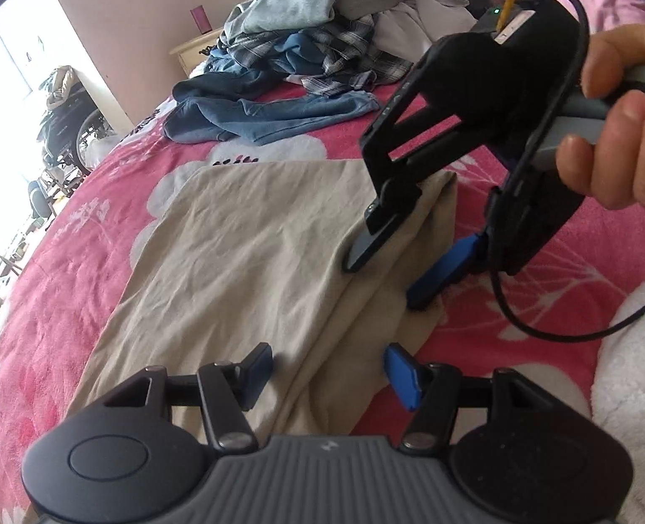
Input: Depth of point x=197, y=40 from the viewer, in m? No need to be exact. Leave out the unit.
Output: 1.15
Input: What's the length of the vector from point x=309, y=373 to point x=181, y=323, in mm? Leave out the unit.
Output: 103
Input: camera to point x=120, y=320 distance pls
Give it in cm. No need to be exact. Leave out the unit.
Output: 22
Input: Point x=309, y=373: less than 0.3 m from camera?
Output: Yep
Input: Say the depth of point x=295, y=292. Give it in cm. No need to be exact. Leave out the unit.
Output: 18
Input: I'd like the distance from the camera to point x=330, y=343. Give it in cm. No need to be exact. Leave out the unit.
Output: 15
